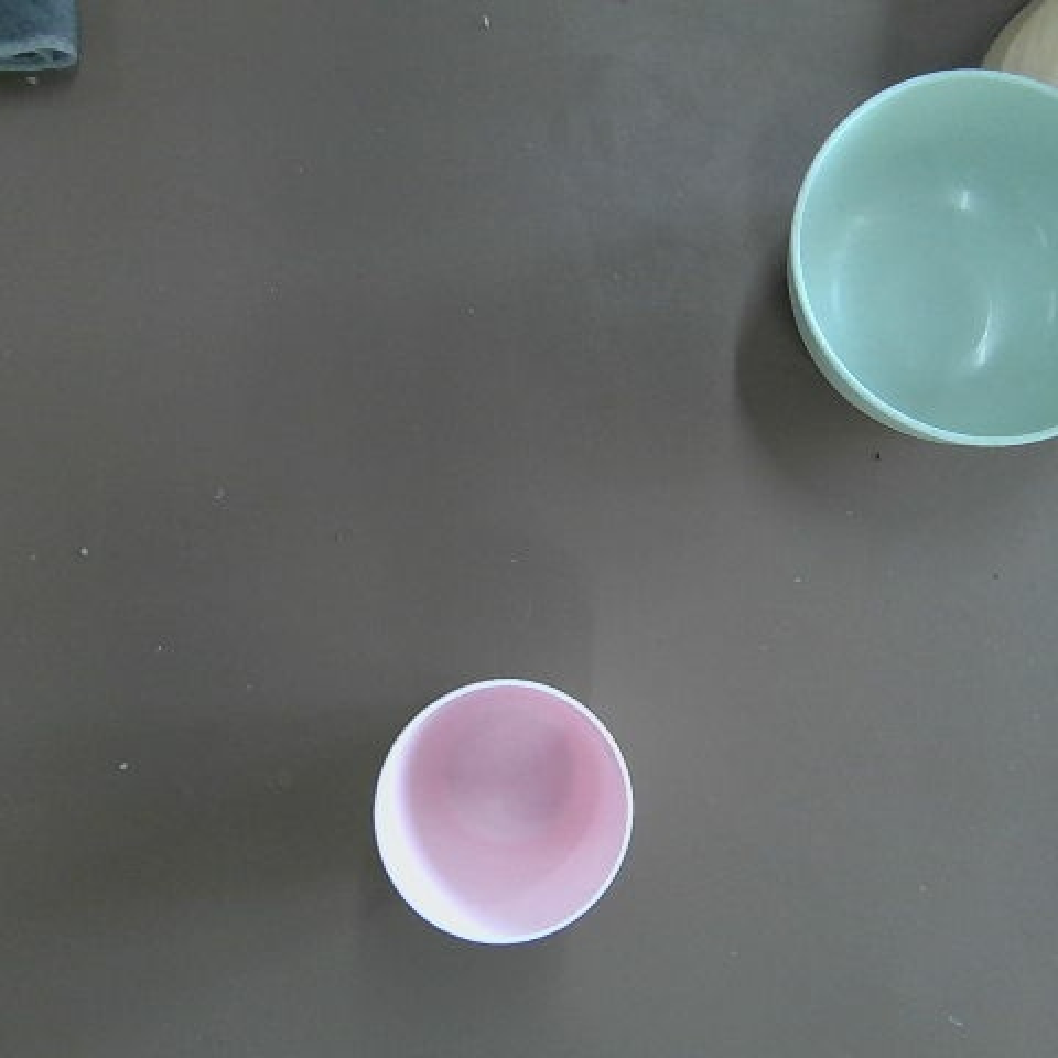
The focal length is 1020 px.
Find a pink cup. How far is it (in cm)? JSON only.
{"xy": [503, 803], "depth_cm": 38.0}
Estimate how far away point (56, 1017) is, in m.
0.37
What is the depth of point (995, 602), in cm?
39.7
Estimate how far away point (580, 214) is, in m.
0.41
